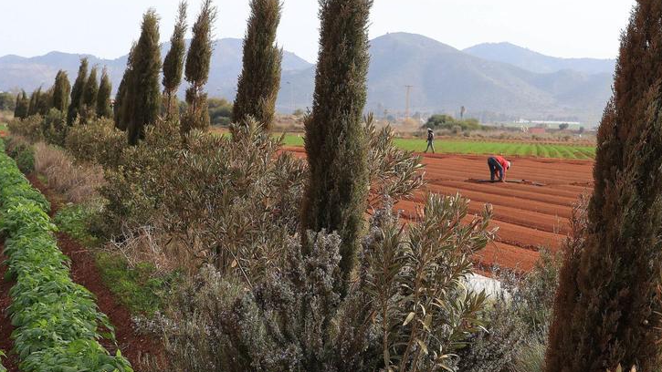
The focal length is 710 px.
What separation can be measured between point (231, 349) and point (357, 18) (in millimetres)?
3834

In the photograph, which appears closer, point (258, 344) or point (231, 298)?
point (258, 344)

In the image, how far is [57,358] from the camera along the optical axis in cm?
501

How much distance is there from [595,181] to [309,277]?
1.93m

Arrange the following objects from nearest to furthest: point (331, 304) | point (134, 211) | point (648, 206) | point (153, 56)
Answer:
1. point (648, 206)
2. point (331, 304)
3. point (134, 211)
4. point (153, 56)

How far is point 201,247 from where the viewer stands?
874cm

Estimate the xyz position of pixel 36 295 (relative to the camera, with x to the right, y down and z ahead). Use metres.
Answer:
(-2.77, 1.04, 6.58)

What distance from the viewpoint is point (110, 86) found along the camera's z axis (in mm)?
29365

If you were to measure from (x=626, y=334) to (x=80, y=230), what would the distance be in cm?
963

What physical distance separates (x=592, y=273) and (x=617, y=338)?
383mm

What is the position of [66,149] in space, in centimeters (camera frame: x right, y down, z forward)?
(-890, -124, 2354)

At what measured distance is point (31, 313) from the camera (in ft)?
19.6

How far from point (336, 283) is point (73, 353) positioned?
2.00 meters

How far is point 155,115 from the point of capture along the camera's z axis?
17.9 meters

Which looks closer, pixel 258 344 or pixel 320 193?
pixel 258 344

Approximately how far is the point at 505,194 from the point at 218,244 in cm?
1455

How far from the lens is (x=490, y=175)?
88.6ft

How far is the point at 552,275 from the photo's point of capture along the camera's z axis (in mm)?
6327

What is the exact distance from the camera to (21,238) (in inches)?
360

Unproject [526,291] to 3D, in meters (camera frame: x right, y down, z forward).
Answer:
(1.70, 0.92, 6.25)

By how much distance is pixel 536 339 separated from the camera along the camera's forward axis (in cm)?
538

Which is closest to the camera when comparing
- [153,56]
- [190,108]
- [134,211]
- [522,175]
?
[134,211]

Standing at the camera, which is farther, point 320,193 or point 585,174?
point 585,174
